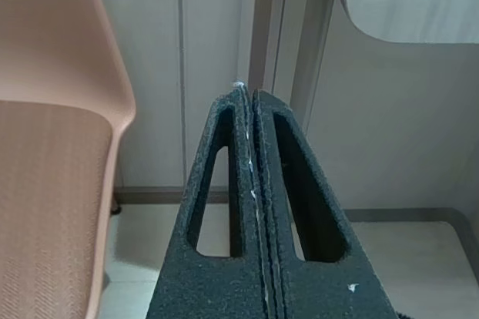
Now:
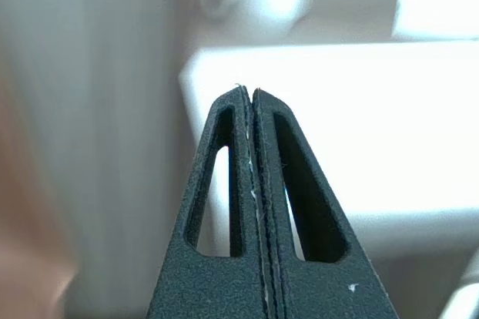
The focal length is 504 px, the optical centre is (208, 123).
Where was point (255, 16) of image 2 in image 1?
out of view
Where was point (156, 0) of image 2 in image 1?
out of view
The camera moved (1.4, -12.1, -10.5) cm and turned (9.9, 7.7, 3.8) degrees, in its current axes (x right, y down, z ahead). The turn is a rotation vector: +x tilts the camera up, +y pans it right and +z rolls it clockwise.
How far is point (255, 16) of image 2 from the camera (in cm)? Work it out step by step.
Same point in image 1: out of view, so can't triangulate
Estimated depth ~ 58.1 cm
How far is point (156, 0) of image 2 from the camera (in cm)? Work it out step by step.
Same point in image 1: out of view, so can't triangulate
Estimated depth ~ 65.1 cm
